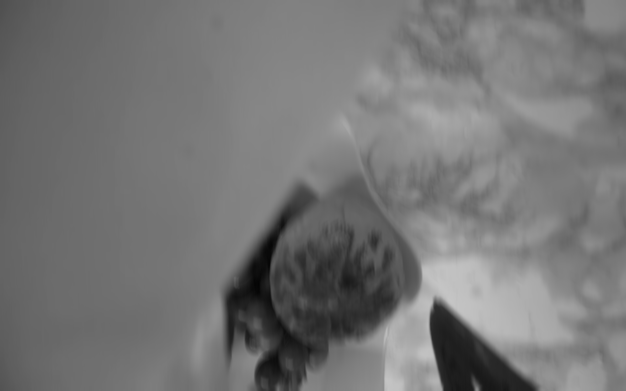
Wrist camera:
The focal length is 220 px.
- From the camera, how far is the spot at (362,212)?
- That's 11.2 centimeters.
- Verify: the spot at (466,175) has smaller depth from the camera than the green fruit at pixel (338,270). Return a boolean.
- false
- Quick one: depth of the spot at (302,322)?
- Looks like 10.6 centimeters.
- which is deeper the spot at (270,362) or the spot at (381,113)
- That's the spot at (381,113).
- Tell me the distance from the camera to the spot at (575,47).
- Maybe 17.5 centimeters.
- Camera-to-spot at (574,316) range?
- About 17.6 centimeters.
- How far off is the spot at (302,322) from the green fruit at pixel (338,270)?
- That's roughly 3.3 centimeters.
